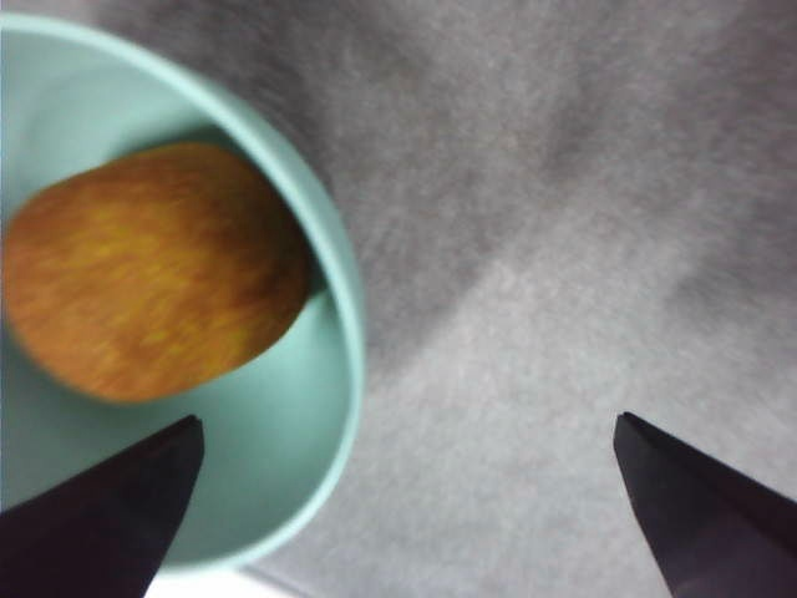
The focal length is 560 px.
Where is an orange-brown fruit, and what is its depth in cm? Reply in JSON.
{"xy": [148, 268], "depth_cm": 11.9}
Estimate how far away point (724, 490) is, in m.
0.087
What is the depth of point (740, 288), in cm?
14.6
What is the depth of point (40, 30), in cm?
9.1
